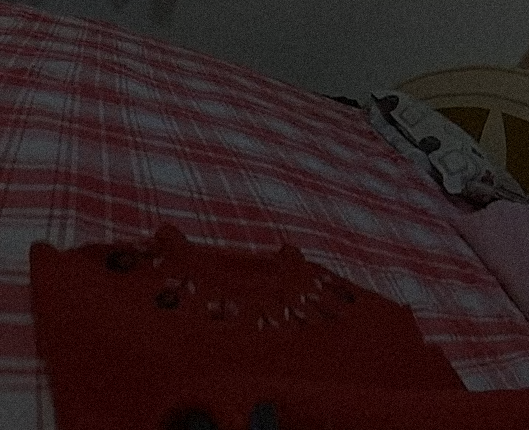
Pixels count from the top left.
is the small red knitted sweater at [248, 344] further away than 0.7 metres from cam no
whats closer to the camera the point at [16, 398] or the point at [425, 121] point at [16, 398]
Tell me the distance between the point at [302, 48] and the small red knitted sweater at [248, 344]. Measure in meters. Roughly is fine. 2.21
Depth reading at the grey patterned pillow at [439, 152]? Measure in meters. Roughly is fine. 1.24
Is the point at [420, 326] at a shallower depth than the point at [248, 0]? yes
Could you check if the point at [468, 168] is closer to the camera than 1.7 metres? yes
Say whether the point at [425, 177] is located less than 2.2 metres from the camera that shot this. yes
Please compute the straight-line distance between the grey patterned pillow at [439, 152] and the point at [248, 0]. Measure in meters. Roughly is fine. 1.33
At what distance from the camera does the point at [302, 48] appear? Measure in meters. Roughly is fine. 2.30
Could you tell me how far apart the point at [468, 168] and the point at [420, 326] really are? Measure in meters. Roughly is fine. 0.80
